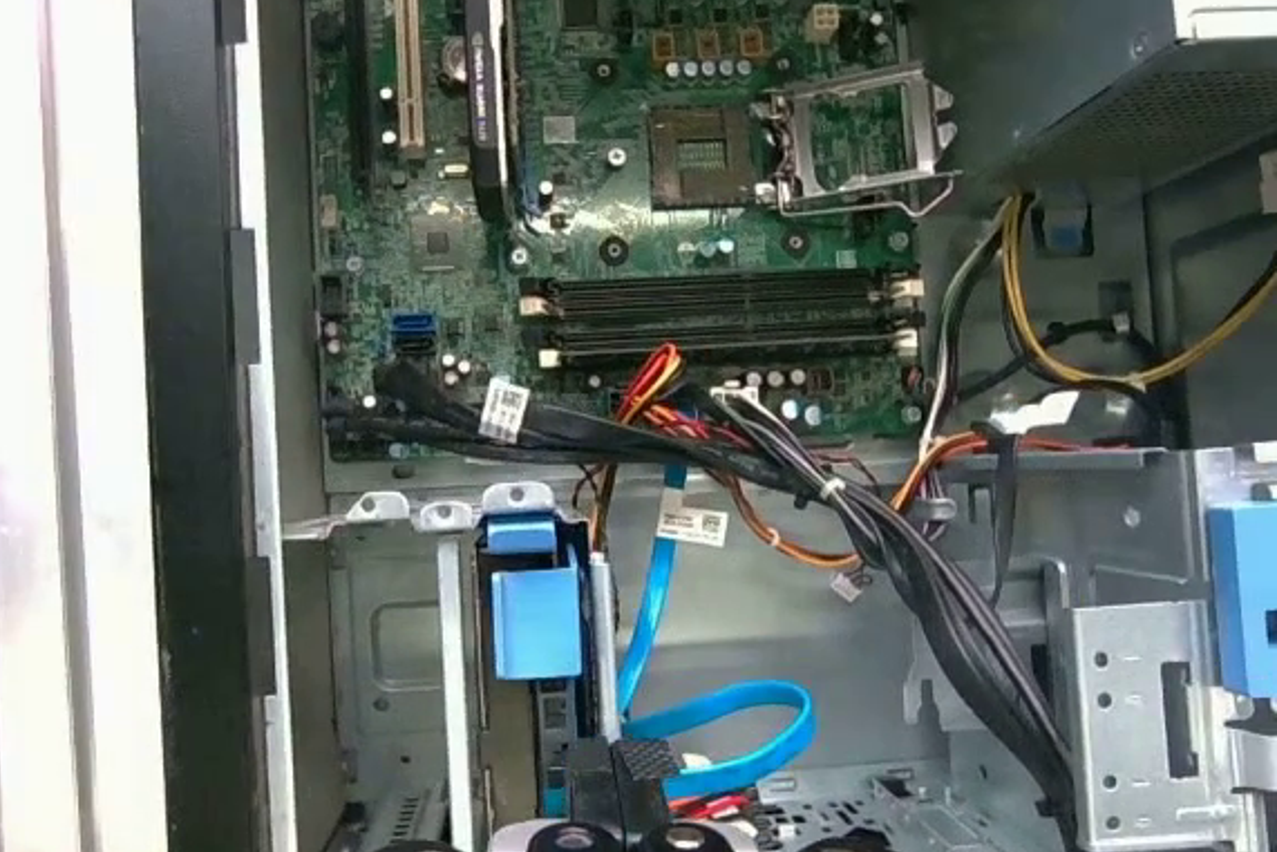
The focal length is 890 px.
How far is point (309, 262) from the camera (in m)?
0.350
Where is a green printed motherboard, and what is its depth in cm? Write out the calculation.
Location: (553, 72)
Endpoints: (316, 165), (904, 165)
Size in pixels = 904 - 316 = 588 px
Real size: about 24.0 cm
Depth = focal length * real size / size in pixels = 890 * 24.0 / 588 = 36.3 cm
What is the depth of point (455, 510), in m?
0.215
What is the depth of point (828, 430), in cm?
36.3
